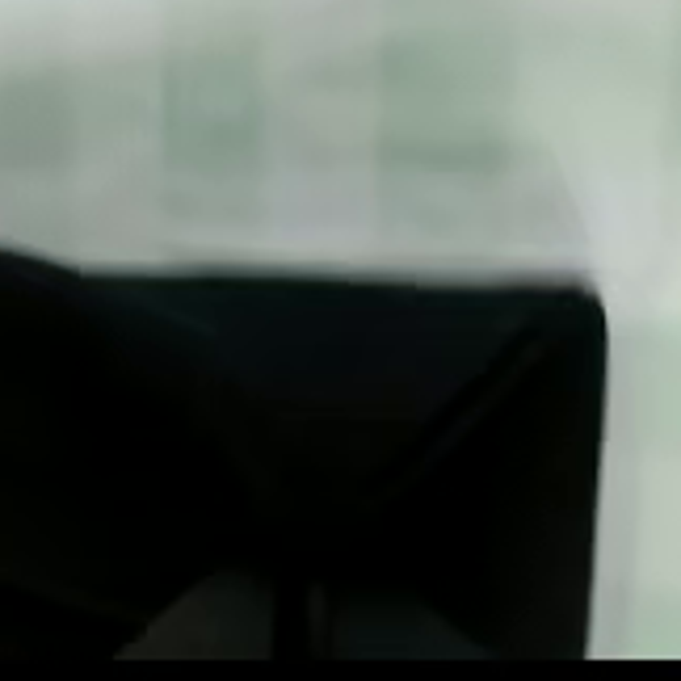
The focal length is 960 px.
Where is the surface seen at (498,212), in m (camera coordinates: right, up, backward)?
(0.042, 0.035, -0.264)

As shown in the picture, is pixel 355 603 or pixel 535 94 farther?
pixel 535 94

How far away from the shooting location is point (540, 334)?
0.262 meters

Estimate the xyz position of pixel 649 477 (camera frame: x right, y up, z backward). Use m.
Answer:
(0.082, -0.036, -0.261)

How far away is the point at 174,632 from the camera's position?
5.33 inches

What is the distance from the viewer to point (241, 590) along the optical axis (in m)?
0.153

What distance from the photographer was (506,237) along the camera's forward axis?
26.4 cm

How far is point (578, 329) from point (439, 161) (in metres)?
0.059

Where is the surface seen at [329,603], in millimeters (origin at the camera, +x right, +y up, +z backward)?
(-2, -42, -154)

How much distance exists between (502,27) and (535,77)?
1.6 centimetres

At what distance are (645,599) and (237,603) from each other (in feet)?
0.522

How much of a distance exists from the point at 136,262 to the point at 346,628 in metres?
0.199

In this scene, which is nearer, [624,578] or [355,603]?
[355,603]

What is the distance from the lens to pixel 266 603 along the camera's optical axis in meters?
0.151

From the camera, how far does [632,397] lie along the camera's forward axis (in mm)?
258

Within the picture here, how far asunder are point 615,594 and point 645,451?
4.3 centimetres

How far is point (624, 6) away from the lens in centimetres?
24.2

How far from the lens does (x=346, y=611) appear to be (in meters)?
0.146

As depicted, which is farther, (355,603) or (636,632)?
(636,632)

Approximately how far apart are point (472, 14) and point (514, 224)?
5.6cm

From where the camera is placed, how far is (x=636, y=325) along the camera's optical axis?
254mm
